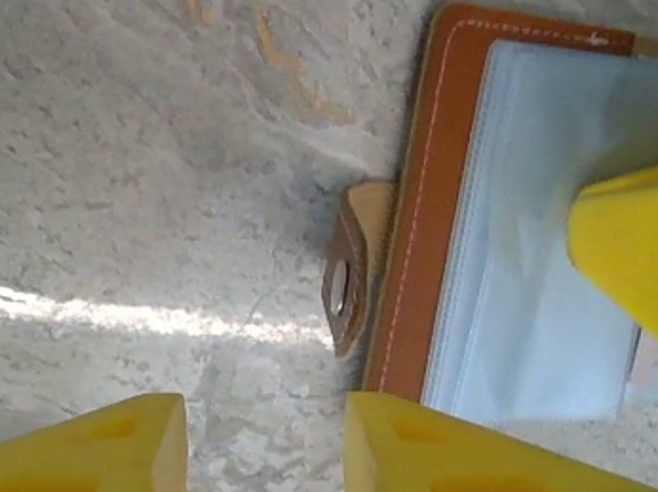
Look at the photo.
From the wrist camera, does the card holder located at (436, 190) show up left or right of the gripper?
Right

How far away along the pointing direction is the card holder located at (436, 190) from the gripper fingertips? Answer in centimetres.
7.9 cm

